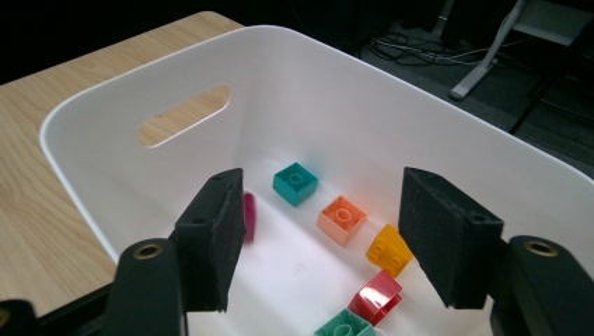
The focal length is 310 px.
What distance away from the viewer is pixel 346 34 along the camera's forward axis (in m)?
1.520

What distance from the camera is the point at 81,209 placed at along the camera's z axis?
0.123 meters

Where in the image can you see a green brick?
(343, 328)

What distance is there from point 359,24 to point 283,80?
146.0cm

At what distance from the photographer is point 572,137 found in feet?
4.622

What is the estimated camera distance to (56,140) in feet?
0.512

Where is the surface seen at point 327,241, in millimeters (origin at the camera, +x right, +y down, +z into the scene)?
(28, 66, 277)

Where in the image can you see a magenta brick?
[250,216]

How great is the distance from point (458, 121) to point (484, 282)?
0.133 meters

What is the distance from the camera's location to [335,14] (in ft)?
4.772

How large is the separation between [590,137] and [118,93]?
193.4 centimetres

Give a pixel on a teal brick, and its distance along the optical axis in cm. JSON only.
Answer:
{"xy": [294, 184], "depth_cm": 28.8}

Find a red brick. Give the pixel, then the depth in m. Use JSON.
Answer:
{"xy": [376, 296], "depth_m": 0.216}

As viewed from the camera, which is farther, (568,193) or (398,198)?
(398,198)

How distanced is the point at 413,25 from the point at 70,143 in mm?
2230

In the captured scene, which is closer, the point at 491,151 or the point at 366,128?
the point at 491,151

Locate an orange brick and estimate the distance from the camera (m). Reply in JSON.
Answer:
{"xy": [342, 219], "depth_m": 0.267}

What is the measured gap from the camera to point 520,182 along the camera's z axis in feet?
0.568

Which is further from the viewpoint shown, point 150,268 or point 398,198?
point 398,198

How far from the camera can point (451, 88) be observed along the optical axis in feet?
5.274

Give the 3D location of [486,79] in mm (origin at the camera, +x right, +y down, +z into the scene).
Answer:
(1064, -502, 1682)

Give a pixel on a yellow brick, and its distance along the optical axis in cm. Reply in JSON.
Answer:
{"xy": [388, 249], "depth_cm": 24.2}

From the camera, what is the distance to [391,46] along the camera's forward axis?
1.841 m
